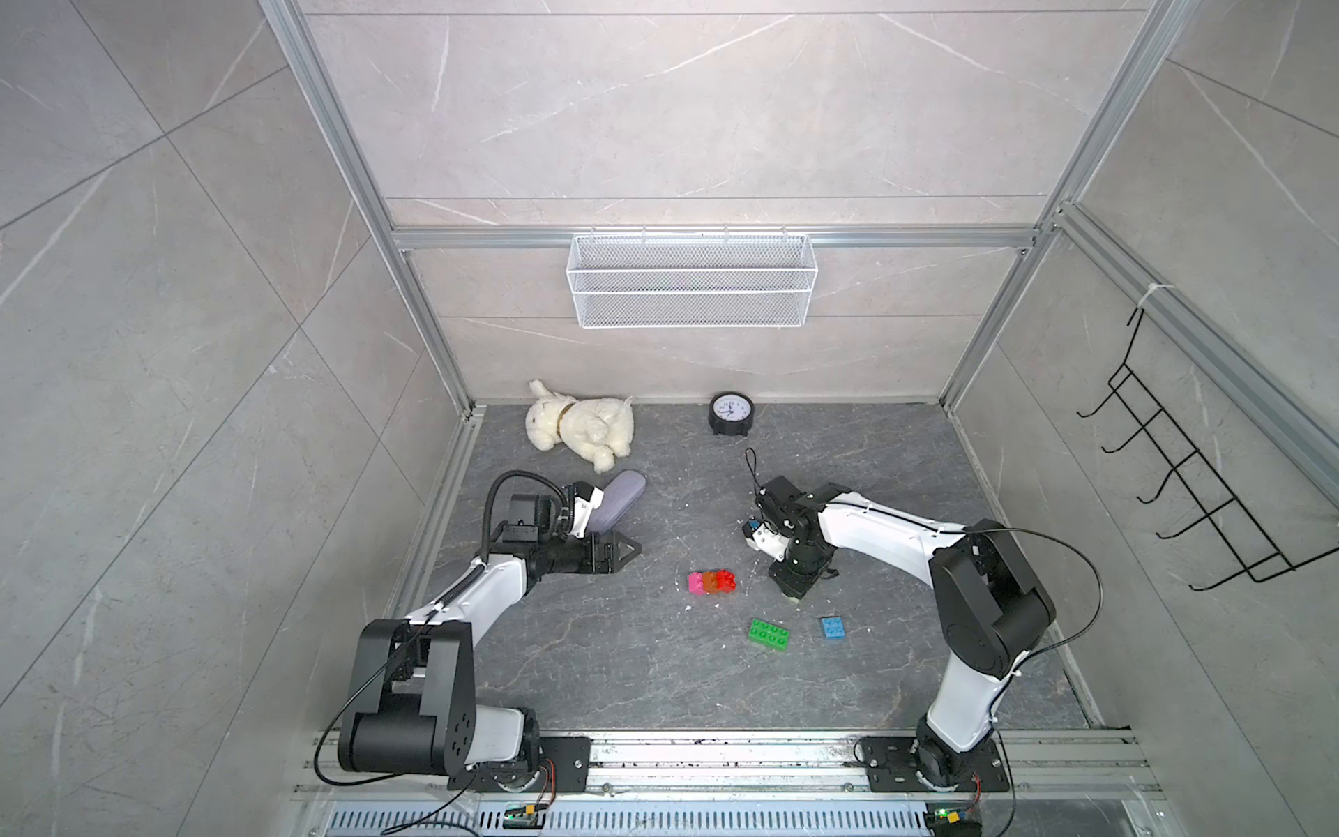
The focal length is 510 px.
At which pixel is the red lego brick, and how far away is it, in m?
(725, 581), 0.908 m
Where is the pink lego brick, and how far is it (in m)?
(694, 583), 0.903 m
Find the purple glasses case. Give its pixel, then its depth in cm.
(621, 489), 103.7 cm
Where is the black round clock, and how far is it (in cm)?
(731, 413), 117.4 cm
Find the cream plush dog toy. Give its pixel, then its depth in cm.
(598, 430), 103.2 cm
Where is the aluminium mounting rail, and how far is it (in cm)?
(646, 785), 74.4 cm
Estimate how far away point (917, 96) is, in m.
0.779
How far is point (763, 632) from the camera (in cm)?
86.1
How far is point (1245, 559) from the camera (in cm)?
61.4
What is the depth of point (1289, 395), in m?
0.571
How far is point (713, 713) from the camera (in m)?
0.798
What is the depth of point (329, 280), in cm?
80.7
